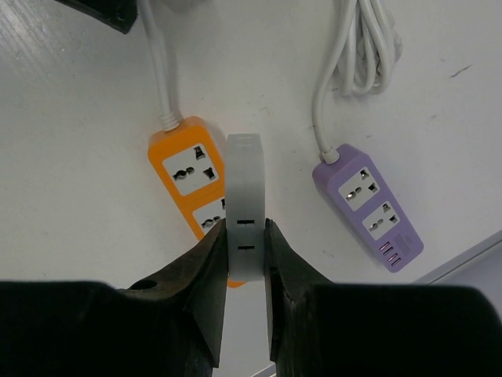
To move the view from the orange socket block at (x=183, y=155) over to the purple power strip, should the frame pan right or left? right
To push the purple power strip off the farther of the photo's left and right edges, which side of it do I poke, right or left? right
